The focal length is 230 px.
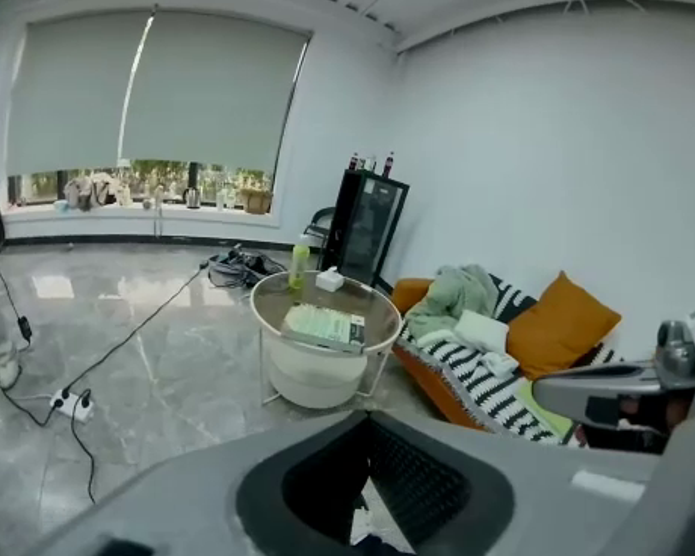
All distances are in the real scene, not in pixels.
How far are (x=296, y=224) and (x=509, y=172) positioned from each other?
2.214 metres

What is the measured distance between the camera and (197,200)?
7.334 ft

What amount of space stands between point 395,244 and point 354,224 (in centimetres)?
59.4

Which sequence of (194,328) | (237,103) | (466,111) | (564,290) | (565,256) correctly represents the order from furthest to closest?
1. (237,103)
2. (466,111)
3. (194,328)
4. (565,256)
5. (564,290)

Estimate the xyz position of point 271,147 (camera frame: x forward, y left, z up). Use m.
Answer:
(2.395, 0.875, 1.488)

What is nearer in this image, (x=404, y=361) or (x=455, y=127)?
(x=404, y=361)

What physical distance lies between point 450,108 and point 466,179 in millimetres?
765

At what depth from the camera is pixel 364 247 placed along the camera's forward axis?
6.421 feet

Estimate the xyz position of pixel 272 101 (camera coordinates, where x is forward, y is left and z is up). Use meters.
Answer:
(2.180, 0.848, 1.954)

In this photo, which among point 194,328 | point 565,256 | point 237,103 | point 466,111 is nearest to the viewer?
point 565,256

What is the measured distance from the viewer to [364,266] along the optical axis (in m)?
2.031

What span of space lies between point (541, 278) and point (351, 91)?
2.729 metres

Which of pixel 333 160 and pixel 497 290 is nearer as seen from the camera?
pixel 497 290

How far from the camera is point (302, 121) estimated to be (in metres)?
2.290

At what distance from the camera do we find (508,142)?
3.973 feet

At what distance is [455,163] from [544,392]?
1934 mm

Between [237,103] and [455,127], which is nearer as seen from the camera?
[455,127]

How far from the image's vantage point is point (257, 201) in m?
2.502

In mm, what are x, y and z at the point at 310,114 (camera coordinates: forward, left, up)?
(2281, 434, 1830)

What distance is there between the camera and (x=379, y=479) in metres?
0.081

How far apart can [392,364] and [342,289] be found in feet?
1.975

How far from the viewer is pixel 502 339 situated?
33.27 inches

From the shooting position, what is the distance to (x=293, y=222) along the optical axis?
2.684 meters
